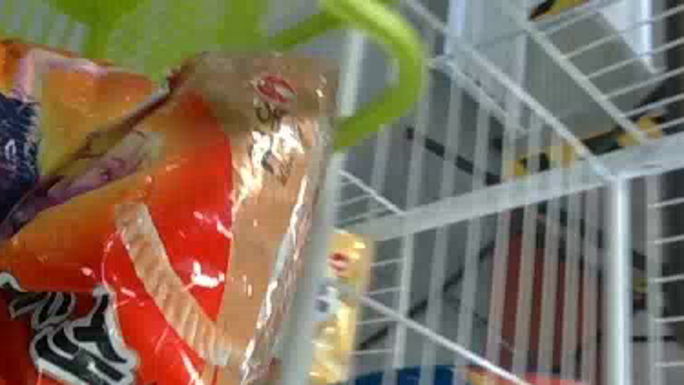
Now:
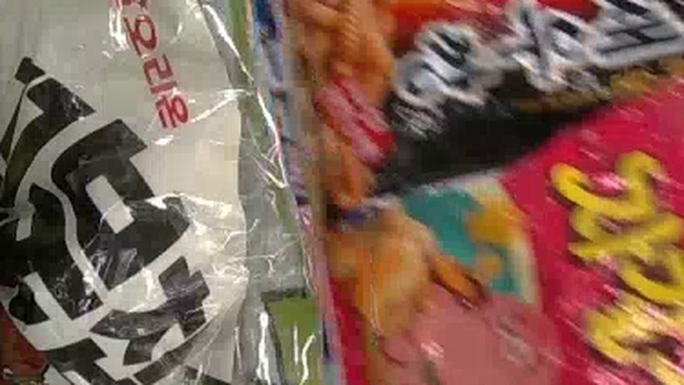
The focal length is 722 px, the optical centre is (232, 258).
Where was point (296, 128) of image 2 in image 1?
out of view
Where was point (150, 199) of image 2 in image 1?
out of view
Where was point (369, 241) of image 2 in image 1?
out of view
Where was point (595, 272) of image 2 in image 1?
out of view
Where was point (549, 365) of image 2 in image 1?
out of view
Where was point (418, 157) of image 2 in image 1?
out of view
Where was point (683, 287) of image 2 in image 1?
out of view
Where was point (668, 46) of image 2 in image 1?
out of view
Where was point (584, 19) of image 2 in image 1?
out of view
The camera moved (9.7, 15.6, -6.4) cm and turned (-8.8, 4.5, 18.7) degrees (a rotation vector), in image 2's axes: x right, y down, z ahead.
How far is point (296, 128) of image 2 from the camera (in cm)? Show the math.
In image 1: out of view, so can't triangulate
Estimated depth: about 41.0 cm
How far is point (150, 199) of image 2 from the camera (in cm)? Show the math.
In image 1: out of view, so can't triangulate
Estimated depth: about 16.5 cm
